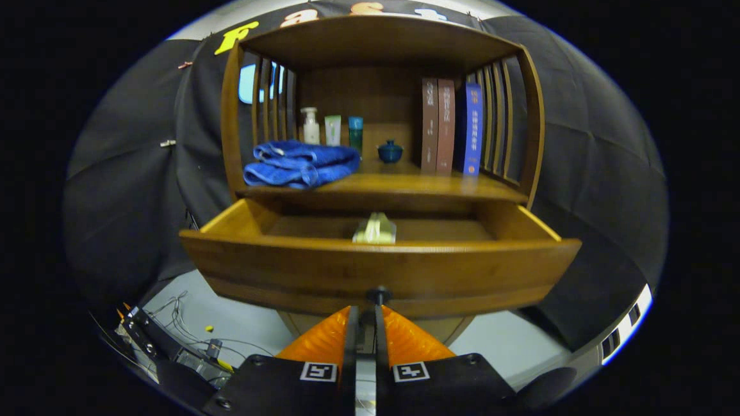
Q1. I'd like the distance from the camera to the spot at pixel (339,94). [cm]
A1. 56.1 cm from the camera.

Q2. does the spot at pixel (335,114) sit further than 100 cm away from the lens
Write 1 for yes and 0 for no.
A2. 0

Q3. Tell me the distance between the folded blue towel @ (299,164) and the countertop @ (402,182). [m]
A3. Around 0.183 m, point to point.

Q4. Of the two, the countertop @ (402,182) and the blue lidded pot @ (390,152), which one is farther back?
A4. I think the blue lidded pot.

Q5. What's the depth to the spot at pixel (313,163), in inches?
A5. It's 13.0 in away.

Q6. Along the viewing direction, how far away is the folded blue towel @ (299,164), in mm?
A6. Around 344 mm.

